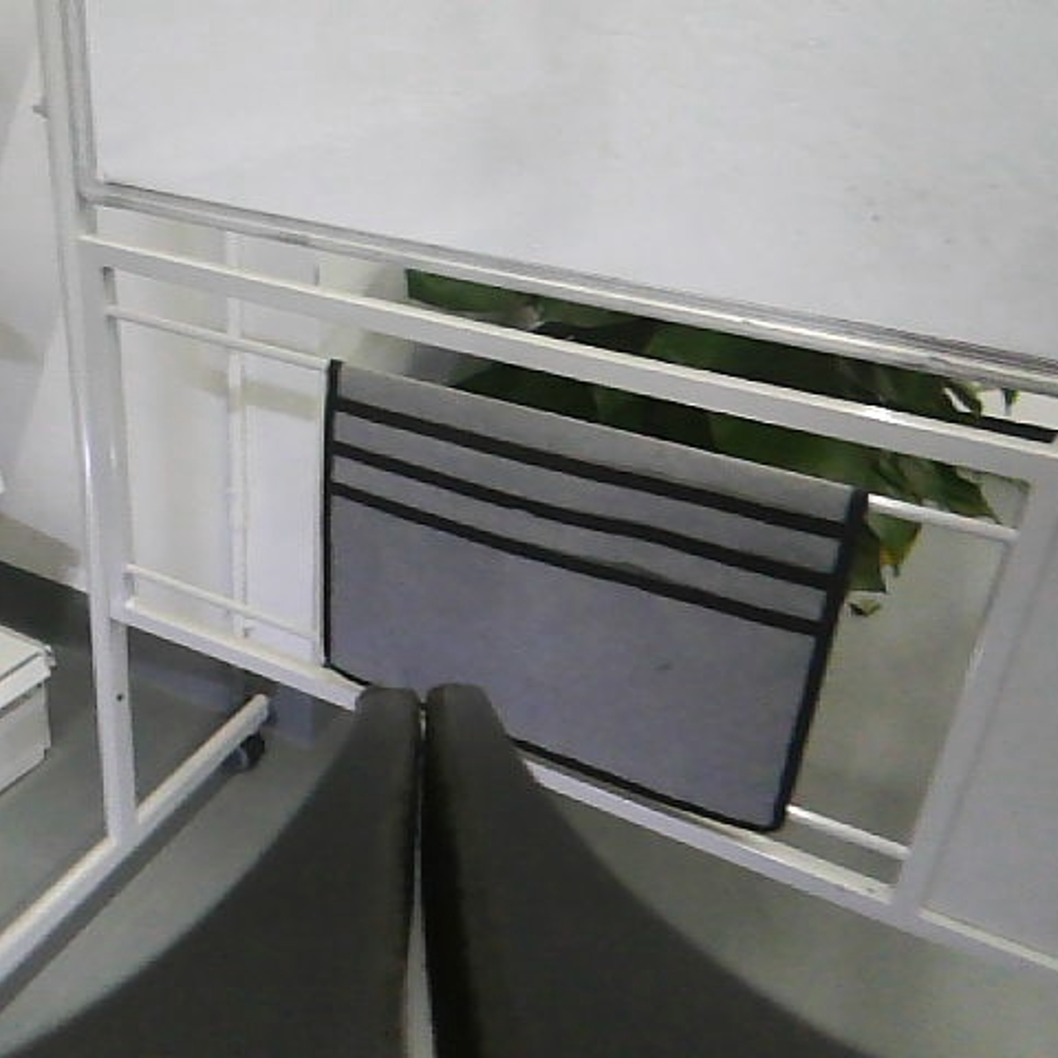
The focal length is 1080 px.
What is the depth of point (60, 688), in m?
1.531
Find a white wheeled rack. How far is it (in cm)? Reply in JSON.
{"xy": [973, 882], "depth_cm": 74.1}
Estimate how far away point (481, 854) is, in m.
0.083
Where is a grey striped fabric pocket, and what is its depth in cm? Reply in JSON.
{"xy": [638, 594], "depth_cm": 76.4}
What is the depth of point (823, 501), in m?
0.681
